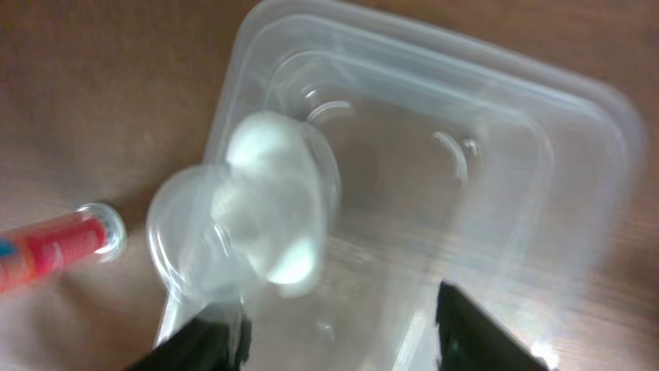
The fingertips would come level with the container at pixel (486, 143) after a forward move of 0.12 m.
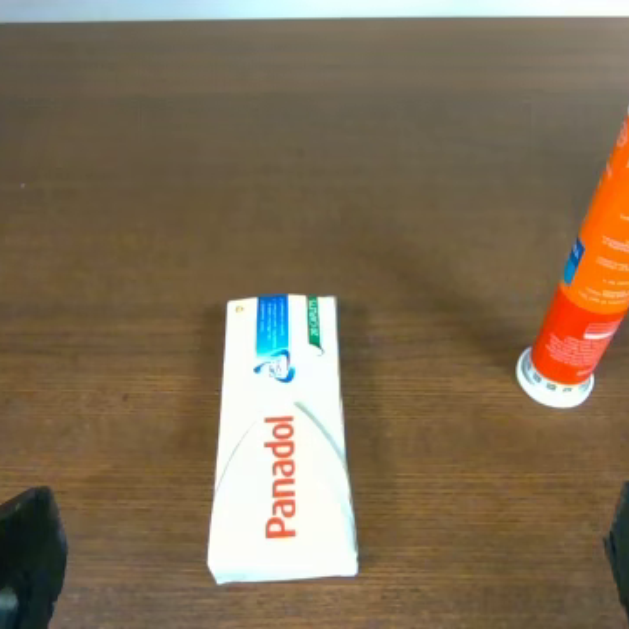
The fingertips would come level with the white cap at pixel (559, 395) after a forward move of 0.14 m.
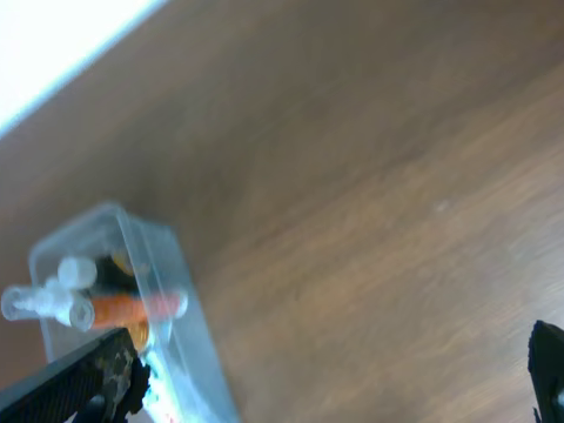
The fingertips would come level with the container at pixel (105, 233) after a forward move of 0.30 m.
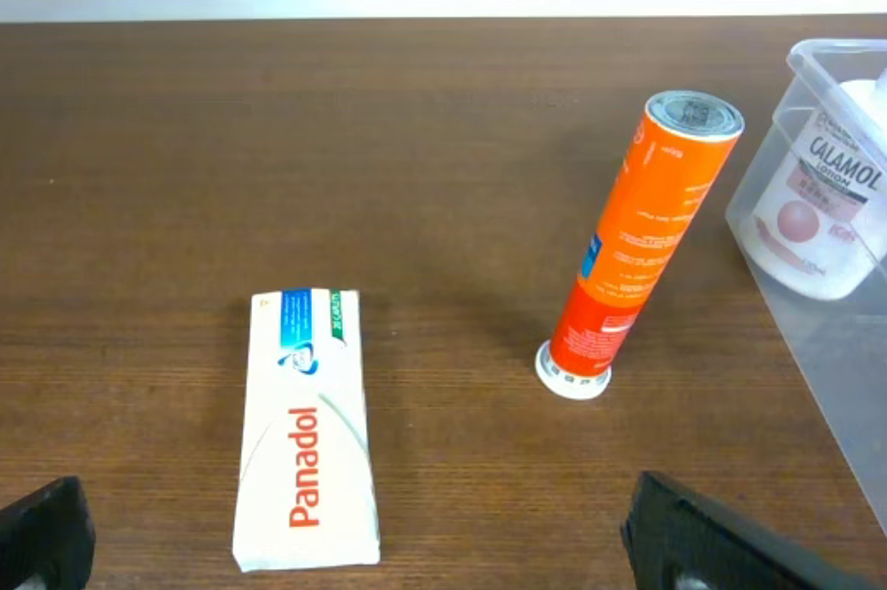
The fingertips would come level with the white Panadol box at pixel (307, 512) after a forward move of 0.08 m.
